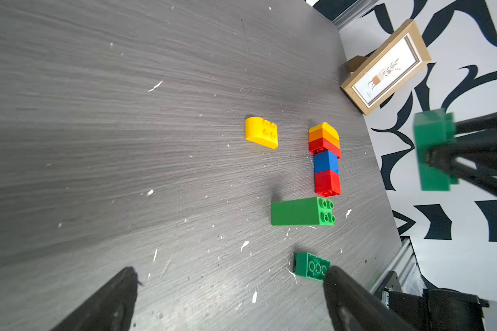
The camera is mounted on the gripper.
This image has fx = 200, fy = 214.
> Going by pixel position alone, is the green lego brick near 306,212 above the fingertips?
yes
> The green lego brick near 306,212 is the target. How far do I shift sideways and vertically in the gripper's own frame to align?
99 millimetres to the right, then 68 millimetres down
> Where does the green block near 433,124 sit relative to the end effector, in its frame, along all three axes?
168 millimetres to the right, then 46 millimetres up, then 95 millimetres forward
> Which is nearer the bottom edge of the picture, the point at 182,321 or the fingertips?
the point at 182,321
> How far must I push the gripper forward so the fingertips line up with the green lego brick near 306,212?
133 millimetres
